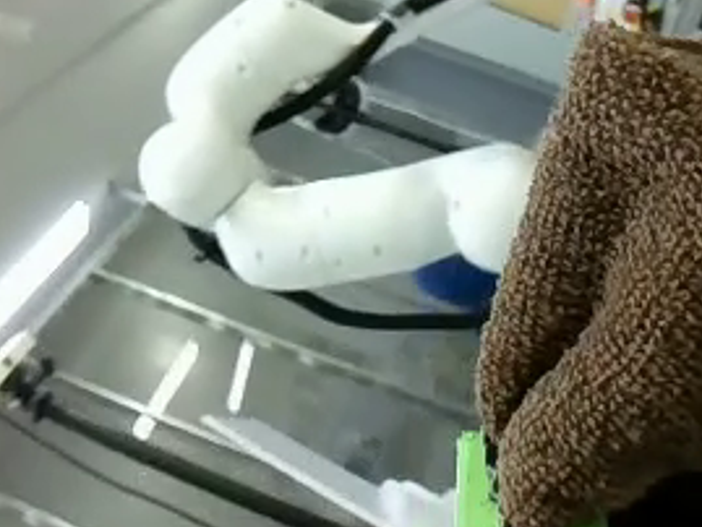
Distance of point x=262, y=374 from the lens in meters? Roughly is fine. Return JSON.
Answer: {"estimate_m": 3.8}
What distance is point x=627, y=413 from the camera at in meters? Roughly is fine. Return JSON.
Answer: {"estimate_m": 0.1}
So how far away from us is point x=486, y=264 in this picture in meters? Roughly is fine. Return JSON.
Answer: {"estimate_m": 0.9}
